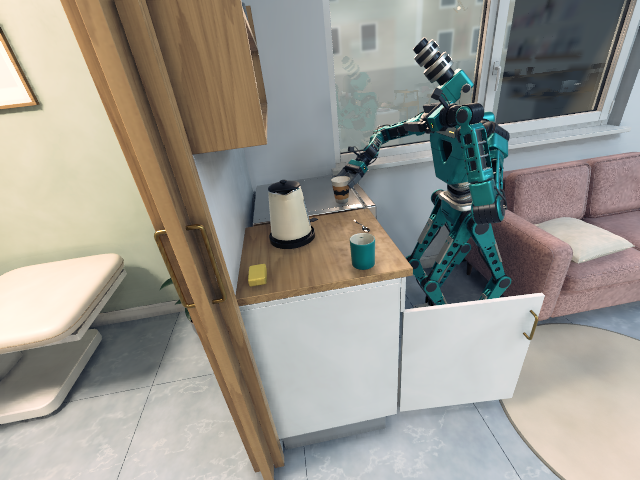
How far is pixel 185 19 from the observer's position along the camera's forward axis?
0.59 m

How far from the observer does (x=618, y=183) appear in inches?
71.86

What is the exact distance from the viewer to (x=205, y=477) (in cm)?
127.5

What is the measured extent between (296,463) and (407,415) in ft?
1.74

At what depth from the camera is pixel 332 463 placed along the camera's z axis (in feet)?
4.17

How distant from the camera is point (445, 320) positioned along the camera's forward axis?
1086 mm

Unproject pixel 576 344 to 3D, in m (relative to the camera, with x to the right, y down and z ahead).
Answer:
(1.368, 0.557, 1.637)

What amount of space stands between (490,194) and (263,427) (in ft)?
3.67

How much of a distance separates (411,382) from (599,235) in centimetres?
124.9

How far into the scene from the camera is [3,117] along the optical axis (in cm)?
153.3

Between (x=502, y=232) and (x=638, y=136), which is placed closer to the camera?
(x=502, y=232)

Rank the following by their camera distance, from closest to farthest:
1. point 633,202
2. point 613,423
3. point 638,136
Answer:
point 613,423, point 633,202, point 638,136

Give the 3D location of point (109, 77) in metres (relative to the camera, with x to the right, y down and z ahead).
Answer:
(-0.362, -0.280, 0.528)

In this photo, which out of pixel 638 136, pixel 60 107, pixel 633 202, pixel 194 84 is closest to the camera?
pixel 194 84

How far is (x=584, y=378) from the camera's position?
1469 mm

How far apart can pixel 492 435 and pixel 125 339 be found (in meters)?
2.16

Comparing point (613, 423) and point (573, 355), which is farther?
point (573, 355)

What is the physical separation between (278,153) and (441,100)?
108.2 centimetres

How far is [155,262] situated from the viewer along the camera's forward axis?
202.6 cm

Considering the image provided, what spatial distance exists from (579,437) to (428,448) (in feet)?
2.01

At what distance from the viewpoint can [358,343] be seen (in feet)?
3.57

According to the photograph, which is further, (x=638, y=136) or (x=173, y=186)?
(x=638, y=136)

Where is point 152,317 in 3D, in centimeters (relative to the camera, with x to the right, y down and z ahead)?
(-120.1, 55.6, 220.1)
